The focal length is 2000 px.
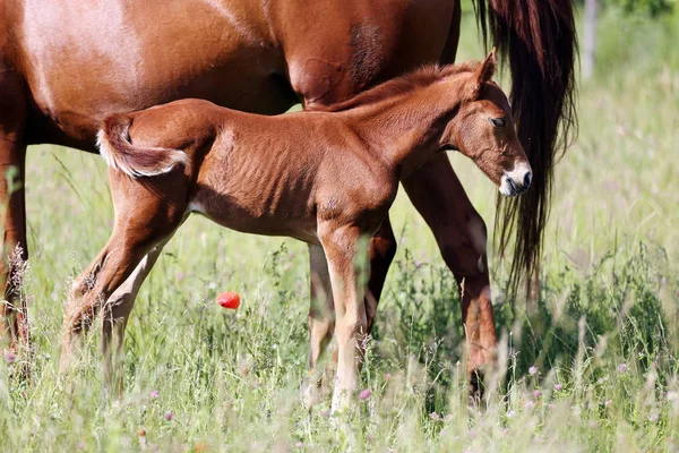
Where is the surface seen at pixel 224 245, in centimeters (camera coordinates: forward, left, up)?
(1115, 64, -10)

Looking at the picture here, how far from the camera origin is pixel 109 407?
20.3ft

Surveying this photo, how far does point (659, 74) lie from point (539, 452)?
538 inches

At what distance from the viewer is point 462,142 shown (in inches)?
271

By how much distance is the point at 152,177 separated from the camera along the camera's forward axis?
20.4 ft

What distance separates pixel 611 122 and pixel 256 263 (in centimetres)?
574

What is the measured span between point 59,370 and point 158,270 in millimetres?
4027

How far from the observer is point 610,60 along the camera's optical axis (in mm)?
21156

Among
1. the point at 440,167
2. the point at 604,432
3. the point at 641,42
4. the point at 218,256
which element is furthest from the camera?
the point at 641,42

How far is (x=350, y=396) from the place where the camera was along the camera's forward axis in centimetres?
641

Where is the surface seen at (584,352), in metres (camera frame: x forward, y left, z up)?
(7.27, -0.89, -0.46)

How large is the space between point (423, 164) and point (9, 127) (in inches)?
63.6

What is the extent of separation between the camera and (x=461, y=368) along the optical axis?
7824mm

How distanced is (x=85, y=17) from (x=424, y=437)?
195 cm

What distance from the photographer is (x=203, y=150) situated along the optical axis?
637 cm

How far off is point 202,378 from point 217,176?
1135 millimetres

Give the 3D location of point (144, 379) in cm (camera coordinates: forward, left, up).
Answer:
(694, 68, -53)

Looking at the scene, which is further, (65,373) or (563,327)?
(563,327)

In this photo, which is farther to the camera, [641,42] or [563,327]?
[641,42]

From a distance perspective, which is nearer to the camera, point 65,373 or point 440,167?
point 65,373

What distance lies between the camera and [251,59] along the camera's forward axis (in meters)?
7.18

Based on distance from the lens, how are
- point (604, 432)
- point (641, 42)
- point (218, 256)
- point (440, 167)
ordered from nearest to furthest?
point (604, 432)
point (440, 167)
point (218, 256)
point (641, 42)

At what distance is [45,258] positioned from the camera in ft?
32.3
